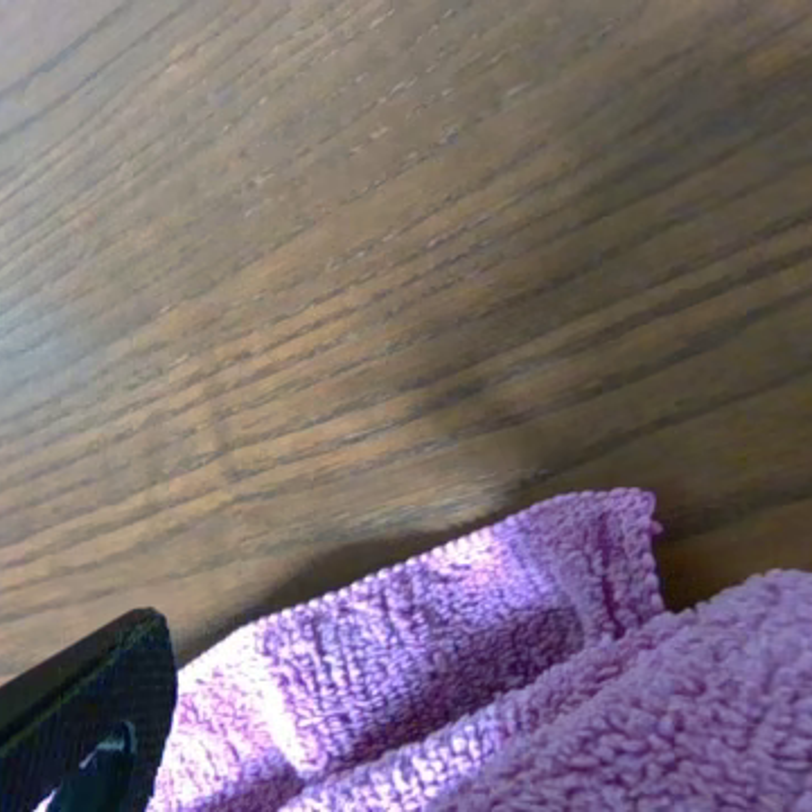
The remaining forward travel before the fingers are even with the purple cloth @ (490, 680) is 1 inch.
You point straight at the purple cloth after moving 0 inches right and 1 inch down.
